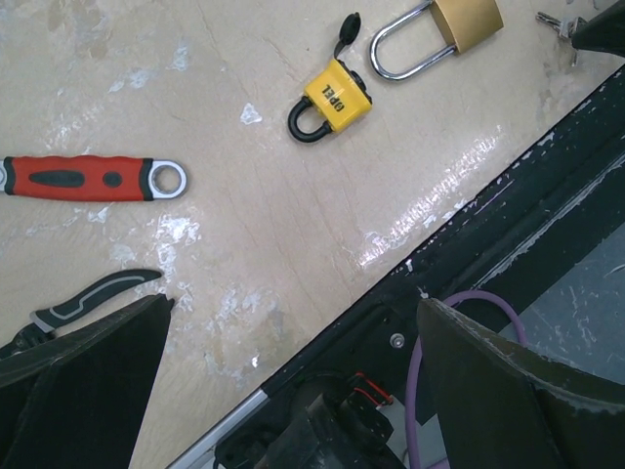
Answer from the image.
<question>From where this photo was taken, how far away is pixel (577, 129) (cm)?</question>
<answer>37.6</answer>
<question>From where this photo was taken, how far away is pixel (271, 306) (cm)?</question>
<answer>36.3</answer>
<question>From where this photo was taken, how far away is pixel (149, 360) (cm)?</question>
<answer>13.1</answer>
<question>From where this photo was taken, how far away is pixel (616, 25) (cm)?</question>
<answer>28.9</answer>
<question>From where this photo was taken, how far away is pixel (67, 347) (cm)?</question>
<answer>9.4</answer>
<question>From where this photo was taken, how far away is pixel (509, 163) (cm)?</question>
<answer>37.5</answer>
